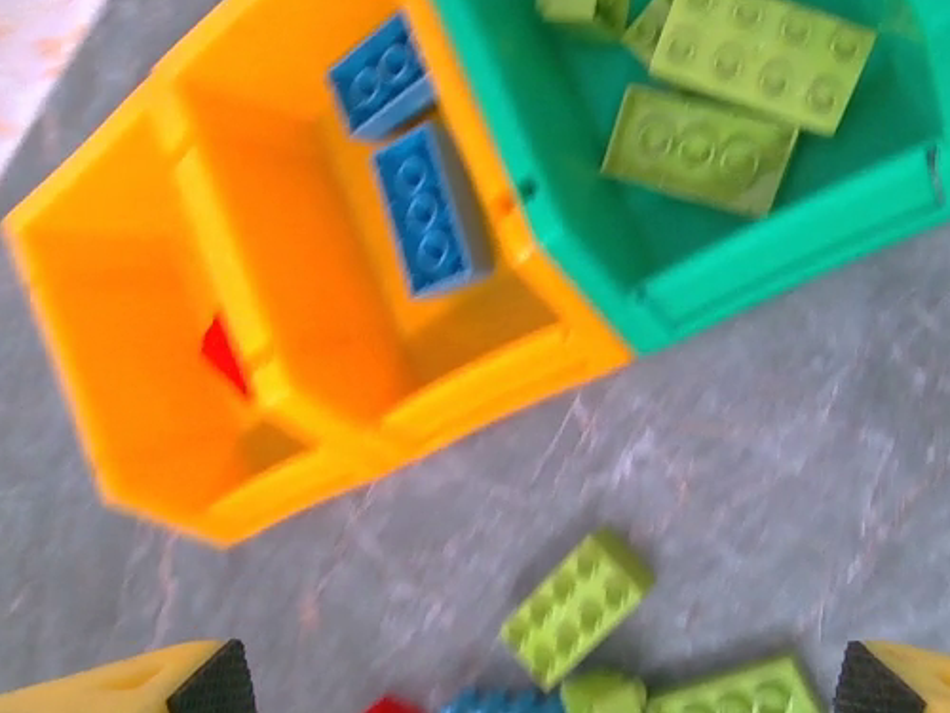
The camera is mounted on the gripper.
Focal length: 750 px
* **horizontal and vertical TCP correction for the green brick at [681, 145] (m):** right 0.050, up 0.037
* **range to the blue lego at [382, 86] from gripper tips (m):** 0.276
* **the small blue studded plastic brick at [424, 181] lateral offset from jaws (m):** left 0.047
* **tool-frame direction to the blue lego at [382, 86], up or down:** up
